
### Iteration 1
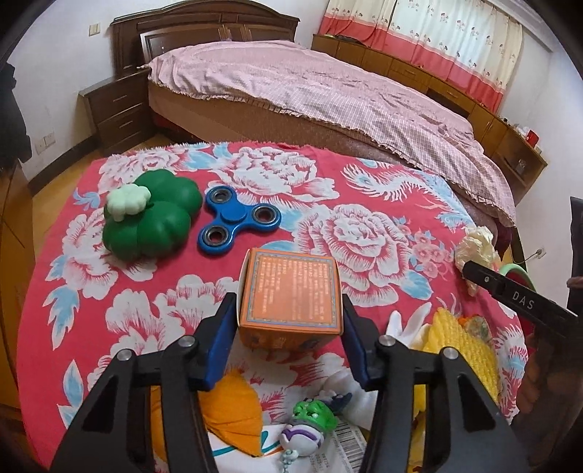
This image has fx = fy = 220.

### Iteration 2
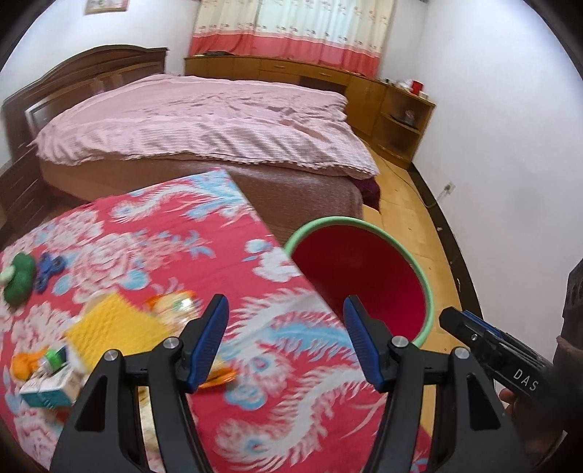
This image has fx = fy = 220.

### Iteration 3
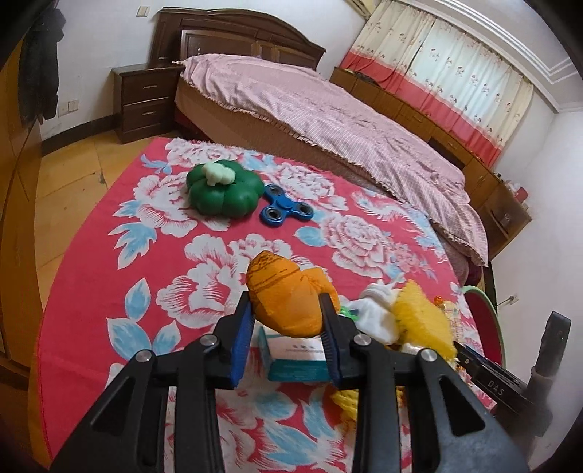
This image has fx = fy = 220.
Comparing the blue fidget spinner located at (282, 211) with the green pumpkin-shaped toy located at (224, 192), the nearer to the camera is the green pumpkin-shaped toy.
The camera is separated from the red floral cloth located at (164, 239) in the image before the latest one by 261 mm.
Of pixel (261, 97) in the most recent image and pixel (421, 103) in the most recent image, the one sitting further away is pixel (421, 103) in the most recent image.
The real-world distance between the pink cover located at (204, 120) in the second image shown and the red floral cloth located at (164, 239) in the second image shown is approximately 668 mm.
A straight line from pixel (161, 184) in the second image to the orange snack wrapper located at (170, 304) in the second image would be 254 mm long.
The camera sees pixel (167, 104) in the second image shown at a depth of 1005 mm.
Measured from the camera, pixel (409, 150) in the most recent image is 1148 mm away.
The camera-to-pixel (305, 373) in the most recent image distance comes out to 125 mm.
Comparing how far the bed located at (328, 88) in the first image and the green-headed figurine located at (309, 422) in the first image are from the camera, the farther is the bed.
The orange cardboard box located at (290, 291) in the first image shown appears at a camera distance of 106 mm.
